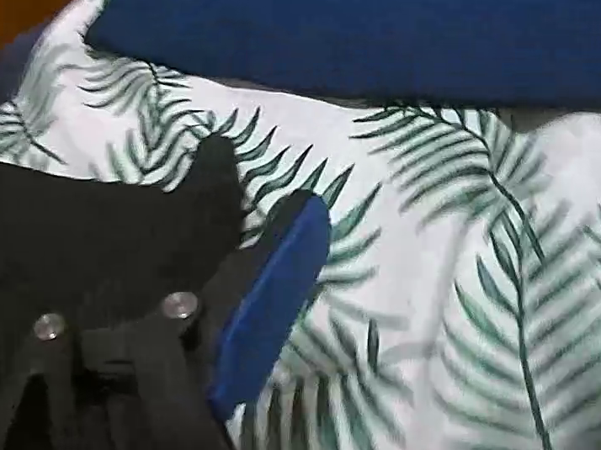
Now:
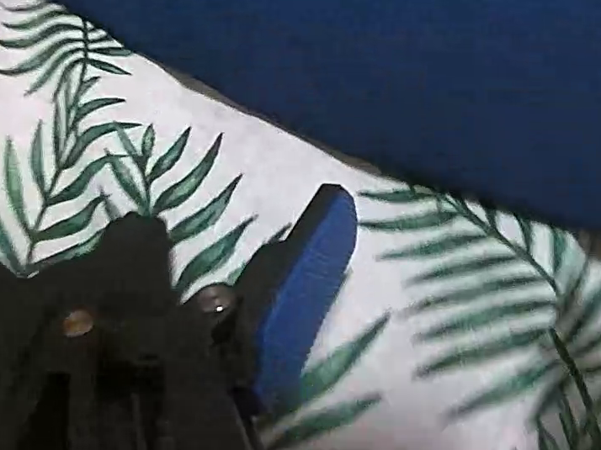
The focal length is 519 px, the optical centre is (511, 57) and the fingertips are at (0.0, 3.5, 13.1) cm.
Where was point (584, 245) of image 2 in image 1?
[505, 119]
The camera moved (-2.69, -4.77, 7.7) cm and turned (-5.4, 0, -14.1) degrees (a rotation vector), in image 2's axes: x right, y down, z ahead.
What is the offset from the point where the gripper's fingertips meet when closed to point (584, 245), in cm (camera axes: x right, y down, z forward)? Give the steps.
In image 1: (505, 119)
Lens distortion: small
Corrected for the turn = (505, 119) rotated by (5.4, 0, 14.1) degrees = (496, 67)
Shift in y = 67 - 245 = -178 px
Pixels from centre = 67 - 57 = 10 px
Depth = (focal length × move down - pixels from centre × move ahead) / shift = (519 × (-4.77) - 10 × 7.7) / (-178) = (-2475.63 - 77) / (-178) = -2552.63 / (-178) = 14.3 cm
Right of the camera ≈ 2.1 cm
Down from the camera ≈ 5.5 cm
Offset = (right, down, depth) - fingertips = (2.1, 5.5, 14.3) - (0.0, 3.5, 13.1) = (2.1, 2.0, 1.2) cm
Between the fingers? no
